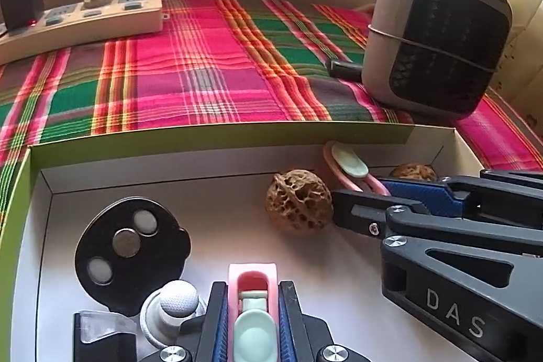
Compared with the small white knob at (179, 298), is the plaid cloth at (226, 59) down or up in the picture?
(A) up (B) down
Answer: (A) up
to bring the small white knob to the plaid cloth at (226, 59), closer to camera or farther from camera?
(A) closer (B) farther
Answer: (B) farther
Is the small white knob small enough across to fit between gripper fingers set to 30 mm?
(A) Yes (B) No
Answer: (A) Yes
